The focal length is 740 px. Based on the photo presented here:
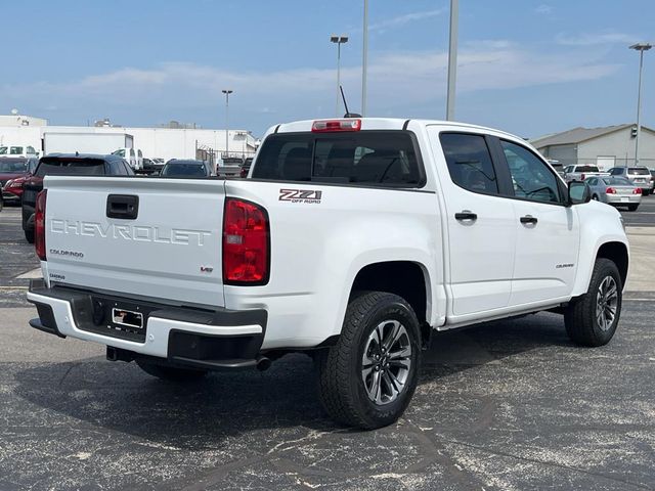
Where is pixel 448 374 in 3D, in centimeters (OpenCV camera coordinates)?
(97, 104, 595)

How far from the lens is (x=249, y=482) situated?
12.5 ft

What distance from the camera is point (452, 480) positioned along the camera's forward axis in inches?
153

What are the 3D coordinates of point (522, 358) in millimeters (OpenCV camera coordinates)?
(1723, 999, 6543)

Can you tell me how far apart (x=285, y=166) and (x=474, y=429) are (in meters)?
2.53

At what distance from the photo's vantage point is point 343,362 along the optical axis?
429 centimetres

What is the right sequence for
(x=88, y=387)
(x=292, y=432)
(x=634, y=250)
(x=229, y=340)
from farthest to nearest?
(x=634, y=250), (x=88, y=387), (x=292, y=432), (x=229, y=340)

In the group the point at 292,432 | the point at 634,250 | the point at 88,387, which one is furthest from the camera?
the point at 634,250

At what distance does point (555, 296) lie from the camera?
20.3 feet

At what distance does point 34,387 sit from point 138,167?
33926mm

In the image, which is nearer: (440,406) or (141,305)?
(141,305)

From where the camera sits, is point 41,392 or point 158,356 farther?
point 41,392

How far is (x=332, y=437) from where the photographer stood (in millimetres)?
4480

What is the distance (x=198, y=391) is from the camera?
214 inches

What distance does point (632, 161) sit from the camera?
69.9 meters

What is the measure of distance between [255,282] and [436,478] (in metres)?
1.40

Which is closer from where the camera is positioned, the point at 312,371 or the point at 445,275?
the point at 445,275

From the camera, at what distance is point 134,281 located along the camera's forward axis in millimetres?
4242

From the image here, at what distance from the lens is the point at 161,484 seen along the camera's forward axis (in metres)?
3.79

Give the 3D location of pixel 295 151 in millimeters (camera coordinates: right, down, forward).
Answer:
(-256, -743, 5871)

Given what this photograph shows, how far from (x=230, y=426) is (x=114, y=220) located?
1480 mm

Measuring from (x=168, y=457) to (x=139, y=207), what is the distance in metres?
1.41

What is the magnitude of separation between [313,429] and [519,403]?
5.07 ft
